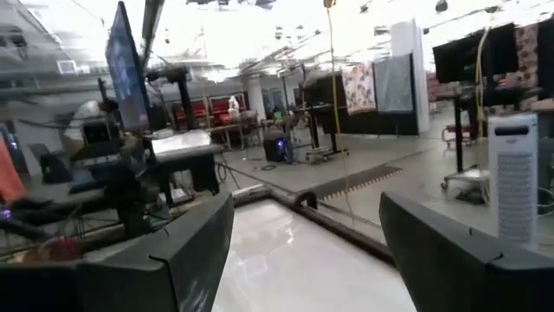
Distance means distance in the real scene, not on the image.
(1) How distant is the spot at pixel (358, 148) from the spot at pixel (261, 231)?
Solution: 5.33 metres
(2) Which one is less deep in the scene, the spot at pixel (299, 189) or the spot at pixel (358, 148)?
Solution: the spot at pixel (299, 189)
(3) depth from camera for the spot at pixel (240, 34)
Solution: 5.34 metres
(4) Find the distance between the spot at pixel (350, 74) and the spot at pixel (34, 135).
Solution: 6.10 metres
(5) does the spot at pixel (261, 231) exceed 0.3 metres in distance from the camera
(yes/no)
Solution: yes
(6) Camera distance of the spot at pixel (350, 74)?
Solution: 6.46 metres
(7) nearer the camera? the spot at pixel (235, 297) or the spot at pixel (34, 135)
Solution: the spot at pixel (235, 297)
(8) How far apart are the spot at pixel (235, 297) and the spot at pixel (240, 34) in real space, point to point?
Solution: 5.59 metres
